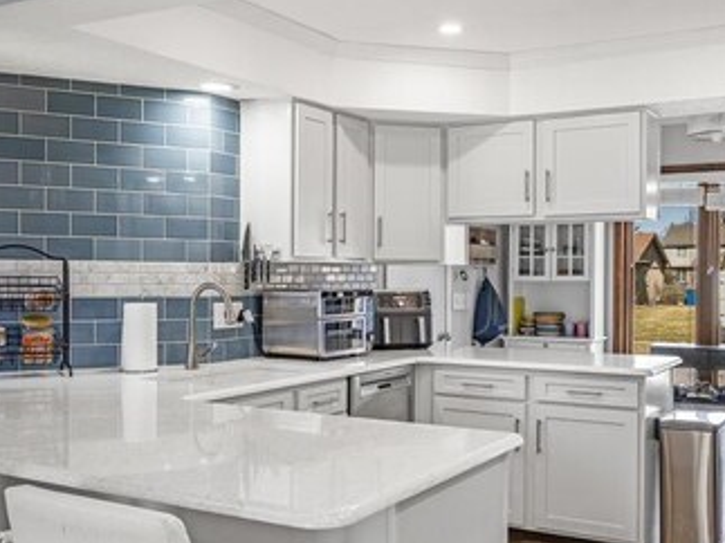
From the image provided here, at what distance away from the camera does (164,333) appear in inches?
161

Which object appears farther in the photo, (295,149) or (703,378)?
(703,378)

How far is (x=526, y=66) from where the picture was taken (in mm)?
4833

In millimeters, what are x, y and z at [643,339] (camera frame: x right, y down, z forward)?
(2145, 525, 6608)

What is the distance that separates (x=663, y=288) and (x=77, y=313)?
14.8 feet

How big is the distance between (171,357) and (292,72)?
4.90 ft

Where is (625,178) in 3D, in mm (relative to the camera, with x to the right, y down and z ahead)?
(1401, -495, 4628)

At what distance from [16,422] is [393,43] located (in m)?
2.89

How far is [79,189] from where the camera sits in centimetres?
385

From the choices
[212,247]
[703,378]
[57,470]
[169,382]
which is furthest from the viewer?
[703,378]

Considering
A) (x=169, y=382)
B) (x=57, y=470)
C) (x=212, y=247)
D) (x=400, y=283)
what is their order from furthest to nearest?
(x=400, y=283) > (x=212, y=247) > (x=169, y=382) > (x=57, y=470)

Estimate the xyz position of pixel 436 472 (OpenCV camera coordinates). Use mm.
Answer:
(160, 432, 1860)

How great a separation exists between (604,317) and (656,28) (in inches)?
101

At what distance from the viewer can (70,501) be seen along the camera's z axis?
5.18 ft

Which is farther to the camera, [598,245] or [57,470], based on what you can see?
[598,245]

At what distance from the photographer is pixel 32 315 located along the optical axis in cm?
368

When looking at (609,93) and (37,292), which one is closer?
(37,292)

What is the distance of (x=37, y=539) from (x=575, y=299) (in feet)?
16.1

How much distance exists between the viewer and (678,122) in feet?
20.6

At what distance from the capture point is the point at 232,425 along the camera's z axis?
2448 mm

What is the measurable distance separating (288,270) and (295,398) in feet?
2.72

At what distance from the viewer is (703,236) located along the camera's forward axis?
645cm

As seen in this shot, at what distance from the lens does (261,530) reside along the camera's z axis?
1944 mm
